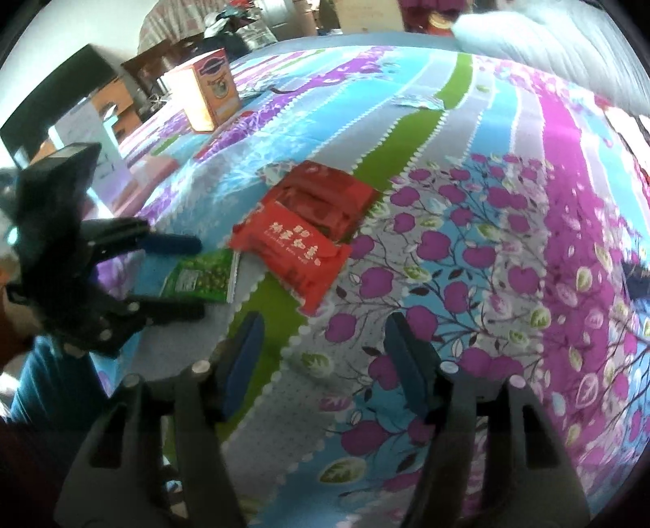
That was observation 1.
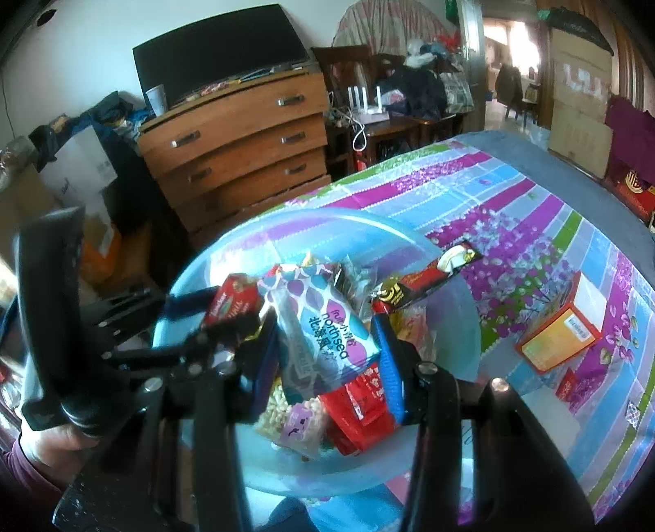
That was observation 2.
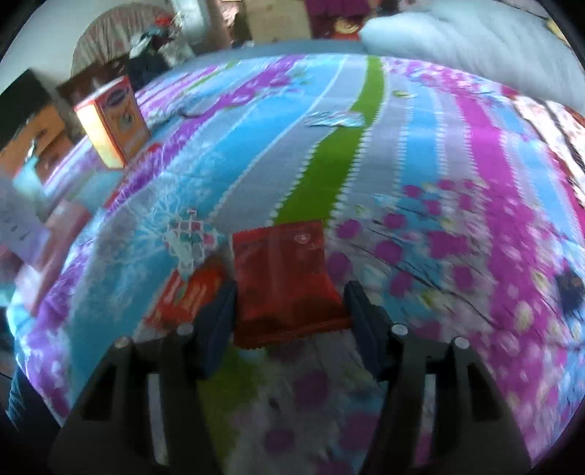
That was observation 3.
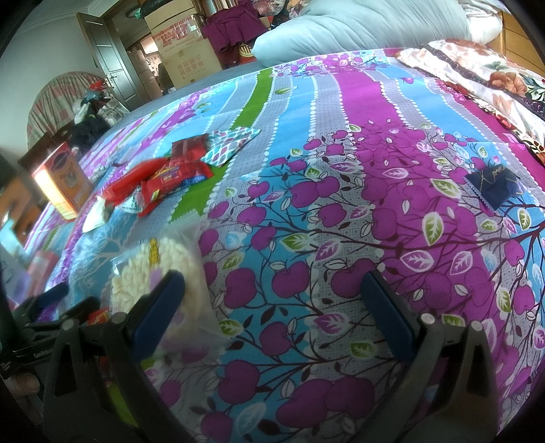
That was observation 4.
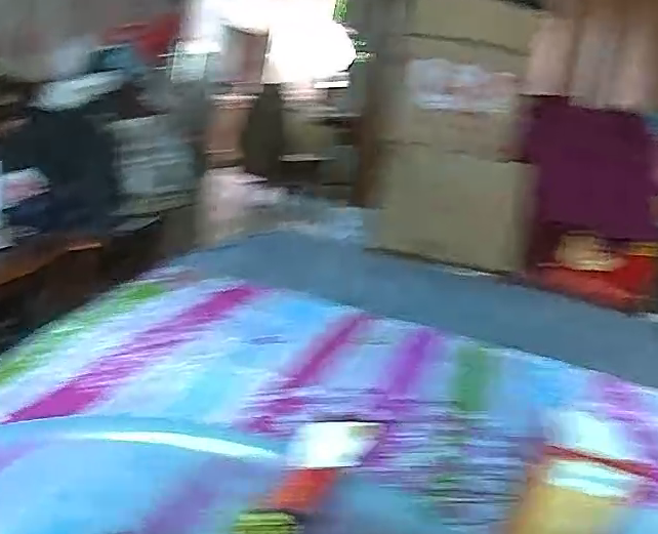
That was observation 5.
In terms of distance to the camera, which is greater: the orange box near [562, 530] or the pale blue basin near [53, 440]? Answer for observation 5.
The orange box.
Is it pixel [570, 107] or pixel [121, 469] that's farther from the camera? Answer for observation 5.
Pixel [570, 107].
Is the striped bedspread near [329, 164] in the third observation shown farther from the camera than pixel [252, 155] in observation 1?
No.
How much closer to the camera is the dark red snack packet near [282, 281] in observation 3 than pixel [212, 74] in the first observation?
18.5 centimetres.
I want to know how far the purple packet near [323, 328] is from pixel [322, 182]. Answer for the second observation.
131.9 centimetres.
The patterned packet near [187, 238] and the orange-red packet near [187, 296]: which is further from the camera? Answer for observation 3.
The patterned packet.
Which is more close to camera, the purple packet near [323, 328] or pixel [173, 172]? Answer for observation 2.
The purple packet near [323, 328].
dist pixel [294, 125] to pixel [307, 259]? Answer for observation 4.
19.1 centimetres.
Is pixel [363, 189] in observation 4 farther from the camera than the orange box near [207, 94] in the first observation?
No.
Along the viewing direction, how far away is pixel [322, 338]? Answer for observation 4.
9.2 centimetres.
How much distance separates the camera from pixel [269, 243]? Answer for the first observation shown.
16.6 centimetres.
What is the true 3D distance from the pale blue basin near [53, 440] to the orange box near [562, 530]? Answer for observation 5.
37.2 centimetres.
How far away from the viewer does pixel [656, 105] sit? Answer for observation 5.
206.3 centimetres.
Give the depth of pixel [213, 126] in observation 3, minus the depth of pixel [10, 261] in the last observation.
-116.1 centimetres.
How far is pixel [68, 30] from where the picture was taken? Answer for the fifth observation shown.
206.7 centimetres.
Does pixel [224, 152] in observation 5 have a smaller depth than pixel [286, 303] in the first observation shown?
No.
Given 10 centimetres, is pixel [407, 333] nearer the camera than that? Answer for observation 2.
No.
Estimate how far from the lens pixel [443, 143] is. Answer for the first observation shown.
22.3 centimetres.
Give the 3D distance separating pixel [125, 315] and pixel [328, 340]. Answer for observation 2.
14.5 centimetres.
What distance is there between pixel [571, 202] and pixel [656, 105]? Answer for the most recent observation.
72.4 centimetres.
